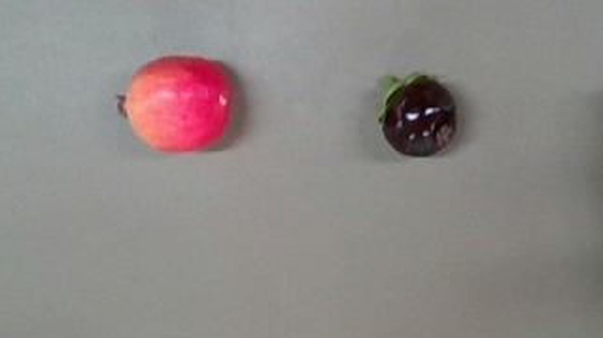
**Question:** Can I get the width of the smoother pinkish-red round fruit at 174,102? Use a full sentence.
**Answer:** To grasp the smoother pinkish-red round fruit at 174,102, the gripper must open about 8.3 centimeters.

